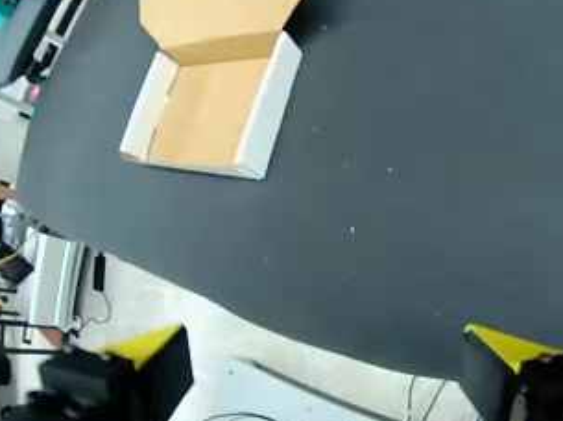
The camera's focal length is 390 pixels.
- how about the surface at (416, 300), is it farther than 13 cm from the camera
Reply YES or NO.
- YES
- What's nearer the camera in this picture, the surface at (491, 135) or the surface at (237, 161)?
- the surface at (491, 135)
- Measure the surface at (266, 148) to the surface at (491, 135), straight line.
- 20.3 cm
